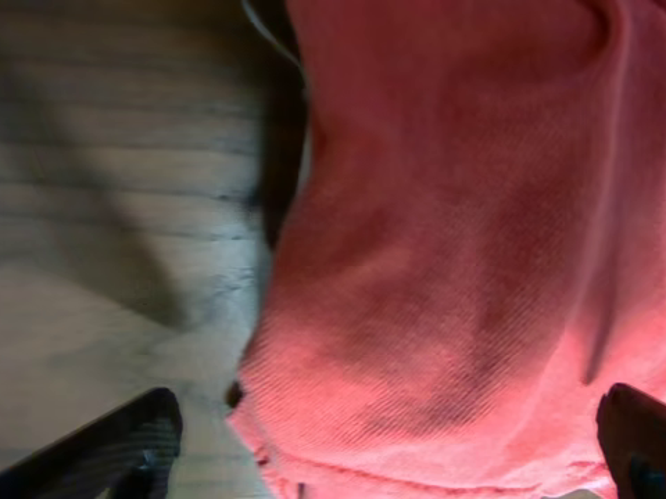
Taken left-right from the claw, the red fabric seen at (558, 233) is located 3 cm to the right.
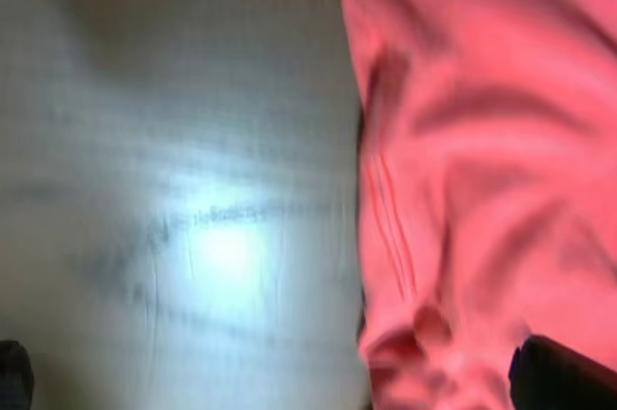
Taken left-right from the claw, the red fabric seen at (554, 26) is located 9 cm to the right.
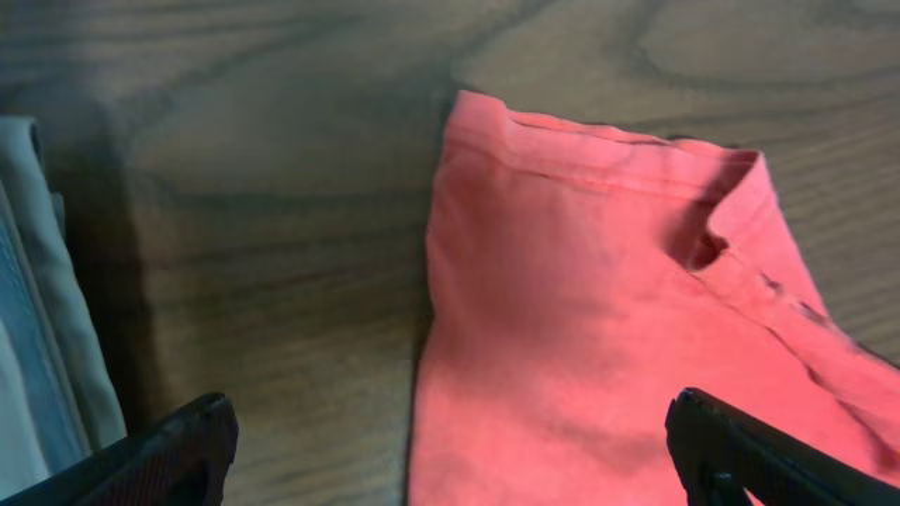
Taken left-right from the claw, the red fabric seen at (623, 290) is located 6 cm to the right.
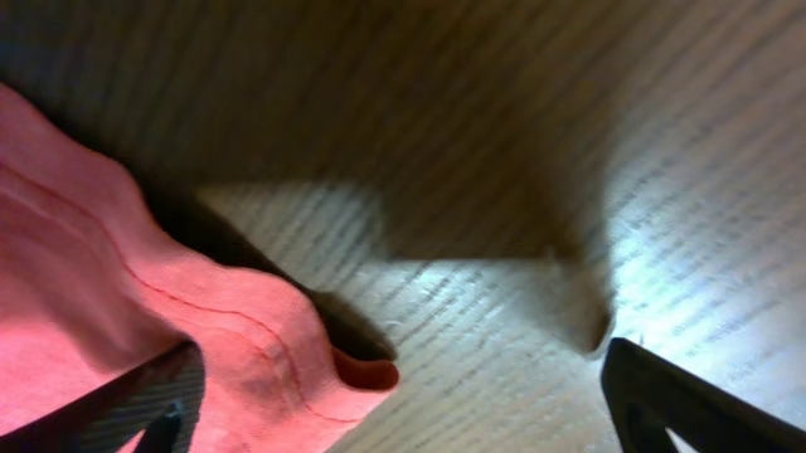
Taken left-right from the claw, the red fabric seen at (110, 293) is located 6 cm to the left.
